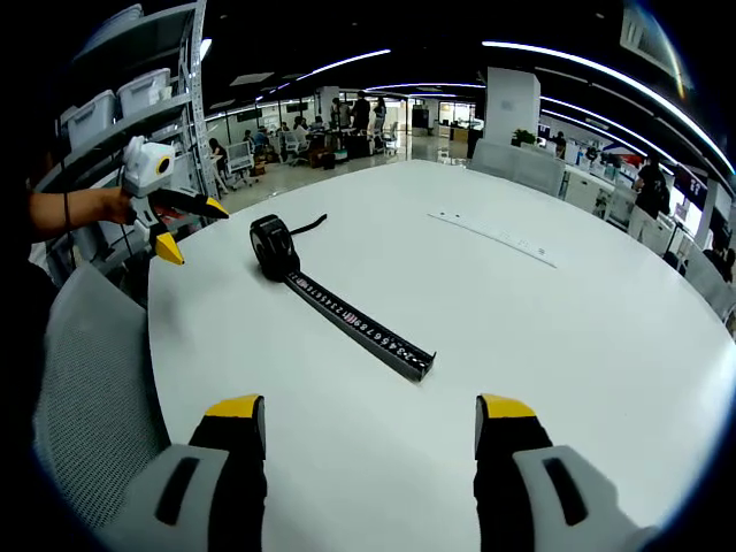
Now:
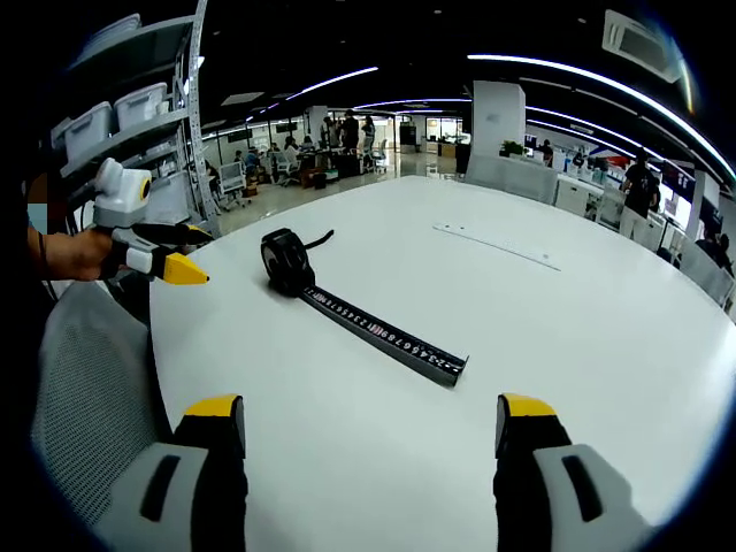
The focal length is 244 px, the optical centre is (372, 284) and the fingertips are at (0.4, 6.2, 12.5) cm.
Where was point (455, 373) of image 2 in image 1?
[421, 368]
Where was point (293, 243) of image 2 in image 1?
[278, 229]
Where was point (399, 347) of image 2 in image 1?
[370, 338]
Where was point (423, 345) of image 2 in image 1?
[393, 337]
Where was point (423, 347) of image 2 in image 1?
[393, 339]
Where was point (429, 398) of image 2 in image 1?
[397, 392]
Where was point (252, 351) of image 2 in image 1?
[236, 335]
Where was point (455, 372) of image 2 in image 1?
[421, 366]
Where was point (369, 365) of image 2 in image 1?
[340, 353]
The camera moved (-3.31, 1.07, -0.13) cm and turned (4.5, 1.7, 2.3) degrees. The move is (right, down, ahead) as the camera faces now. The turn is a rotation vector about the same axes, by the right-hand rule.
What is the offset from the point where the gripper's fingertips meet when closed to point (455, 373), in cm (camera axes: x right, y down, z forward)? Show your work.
Match in image 1: (421, 368)
Lens distortion: too large to triangulate
Estimated depth ≈ 20.4 cm
Right of the camera ≈ 7.7 cm
Down from the camera ≈ 8.2 cm
Offset = (right, down, depth) - fingertips = (7.7, 8.2, 20.4) - (0.4, 6.2, 12.5) = (7.3, 2.0, 7.9) cm
If I closed now, would that point be between the fingertips? no
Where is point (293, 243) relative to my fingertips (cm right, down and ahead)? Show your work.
Match in image 1: (278, 229)
Lens distortion: too large to triangulate
Estimated depth ≈ 31.5 cm
Right of the camera ≈ -10.6 cm
Down from the camera ≈ -5.6 cm
Offset = (right, down, depth) - fingertips = (-10.6, -5.6, 31.5) - (0.4, 6.2, 12.5) = (-11.0, -11.8, 19.0) cm
If I closed now, would that point be between the fingertips? no
